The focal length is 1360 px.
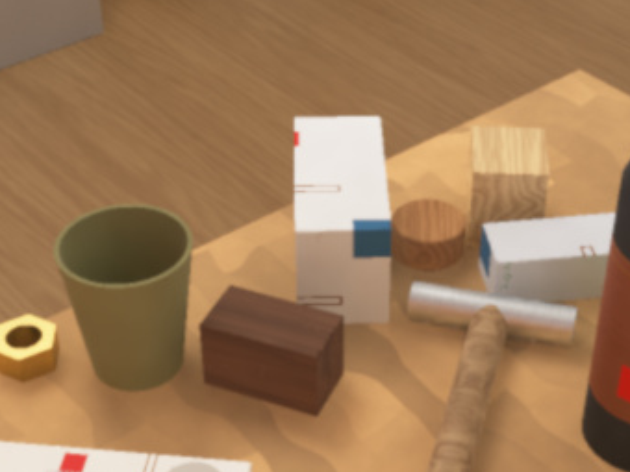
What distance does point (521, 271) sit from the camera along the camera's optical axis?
3.002 feet

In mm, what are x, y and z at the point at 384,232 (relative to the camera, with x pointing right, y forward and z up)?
(45, 873, 2)

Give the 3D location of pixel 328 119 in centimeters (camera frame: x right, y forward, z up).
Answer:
(1.0, 97.7, 8.3)

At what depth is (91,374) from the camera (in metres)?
0.88

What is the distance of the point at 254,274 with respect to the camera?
0.96m

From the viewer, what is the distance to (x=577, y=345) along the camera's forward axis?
0.90 metres

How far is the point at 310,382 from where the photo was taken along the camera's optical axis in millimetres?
832

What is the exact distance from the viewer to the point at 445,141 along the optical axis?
1.10 meters

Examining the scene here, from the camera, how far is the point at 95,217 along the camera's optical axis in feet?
2.83

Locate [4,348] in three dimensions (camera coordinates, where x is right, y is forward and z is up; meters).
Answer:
(-0.198, 0.873, -0.072)

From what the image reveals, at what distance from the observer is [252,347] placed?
835mm

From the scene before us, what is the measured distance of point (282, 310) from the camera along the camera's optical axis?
2.799 feet
